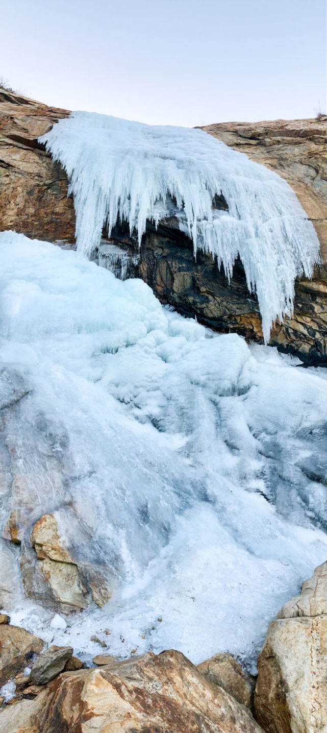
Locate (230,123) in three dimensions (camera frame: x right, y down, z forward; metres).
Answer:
(1.81, -6.55, 10.09)

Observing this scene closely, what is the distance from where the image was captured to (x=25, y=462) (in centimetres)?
430

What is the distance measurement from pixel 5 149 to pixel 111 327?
5665mm

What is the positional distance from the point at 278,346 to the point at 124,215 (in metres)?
4.56

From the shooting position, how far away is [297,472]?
5238 millimetres

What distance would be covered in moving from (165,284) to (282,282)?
2.60m

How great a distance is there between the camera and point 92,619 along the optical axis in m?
3.26

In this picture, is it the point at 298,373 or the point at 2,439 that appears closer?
the point at 2,439

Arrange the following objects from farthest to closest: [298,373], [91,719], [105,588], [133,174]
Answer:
[133,174], [298,373], [105,588], [91,719]

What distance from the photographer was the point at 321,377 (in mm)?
8227

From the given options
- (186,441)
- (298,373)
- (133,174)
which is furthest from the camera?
(133,174)

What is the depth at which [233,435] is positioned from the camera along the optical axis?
224 inches

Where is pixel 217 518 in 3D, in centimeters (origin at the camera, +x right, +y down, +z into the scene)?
(65, 186, 457)

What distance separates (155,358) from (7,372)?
2.48 metres

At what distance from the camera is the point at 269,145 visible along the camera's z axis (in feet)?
29.4

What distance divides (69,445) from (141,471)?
0.96 meters

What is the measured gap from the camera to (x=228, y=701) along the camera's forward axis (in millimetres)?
2270

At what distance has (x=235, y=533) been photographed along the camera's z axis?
443cm

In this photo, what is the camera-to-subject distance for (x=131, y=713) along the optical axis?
6.16ft

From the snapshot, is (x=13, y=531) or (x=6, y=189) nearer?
(x=13, y=531)

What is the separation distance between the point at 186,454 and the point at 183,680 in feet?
10.4

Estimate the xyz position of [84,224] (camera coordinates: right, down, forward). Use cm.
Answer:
(-182, -327, 863)
